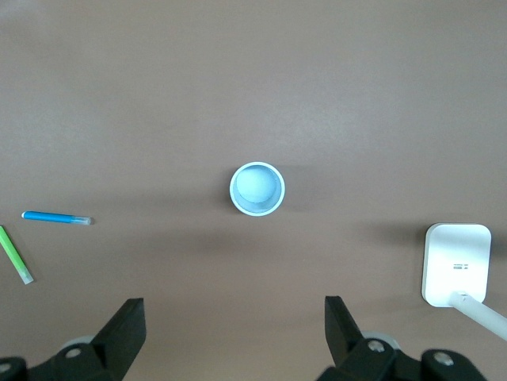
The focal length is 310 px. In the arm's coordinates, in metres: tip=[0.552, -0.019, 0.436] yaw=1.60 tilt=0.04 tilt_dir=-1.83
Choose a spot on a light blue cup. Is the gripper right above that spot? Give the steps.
Light blue cup: at (257, 186)
Where the gripper would land: (256, 199)
Error right in the picture ≈ 0.004 m
Error up in the picture ≈ 0.026 m
Picture right, in the arm's axes = (cos(yaw), sin(yaw)) = (cos(1.60), sin(1.60)) = (-0.029, 1.000)
Picture up, in the arm's axes = (-sin(yaw), cos(yaw)) = (-1.000, -0.029)
Move = error right * picture right + error up * picture up = 0.004 * (-0.029, 1.000) + 0.026 * (-1.000, -0.029) = (-0.026, 0.003) m
Goal = tip + move = (0.552, -0.019) + (-0.026, 0.003) = (0.526, -0.016) m
Length of the move = sqrt((-0.026)^2 + 0.003^2) = 0.026 m
Lined up (within 0.02 m)? 0.026 >= 0.02, so no
